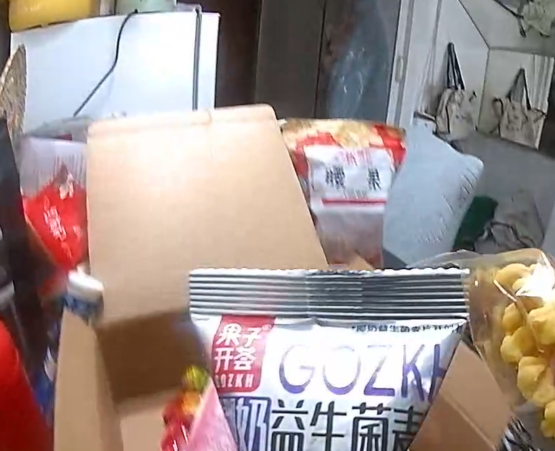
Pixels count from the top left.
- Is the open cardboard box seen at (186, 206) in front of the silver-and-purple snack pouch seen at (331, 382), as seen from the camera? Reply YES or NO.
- NO.
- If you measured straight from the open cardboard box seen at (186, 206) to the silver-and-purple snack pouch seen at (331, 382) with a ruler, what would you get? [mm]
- Best guess: 353 mm.
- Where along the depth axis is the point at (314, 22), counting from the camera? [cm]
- 306.2 cm or so.
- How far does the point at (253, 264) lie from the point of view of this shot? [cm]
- The camera is 39.7 cm from the point at (253, 264).
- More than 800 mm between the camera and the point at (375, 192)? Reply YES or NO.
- NO.
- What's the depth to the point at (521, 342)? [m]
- Around 0.084 m.
